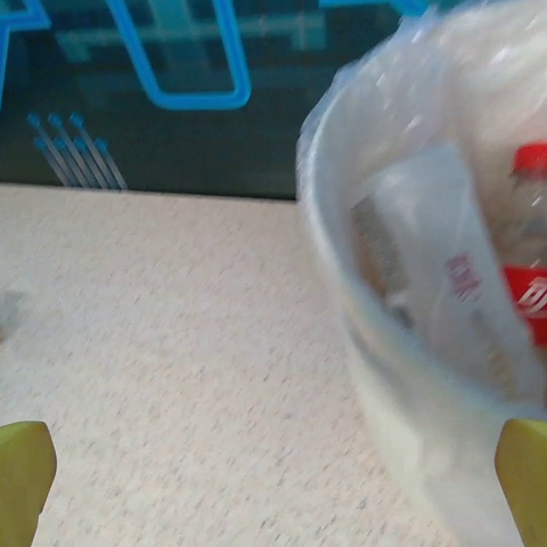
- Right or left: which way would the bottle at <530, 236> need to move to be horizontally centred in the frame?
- Left.
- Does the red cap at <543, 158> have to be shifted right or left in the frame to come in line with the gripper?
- Left.
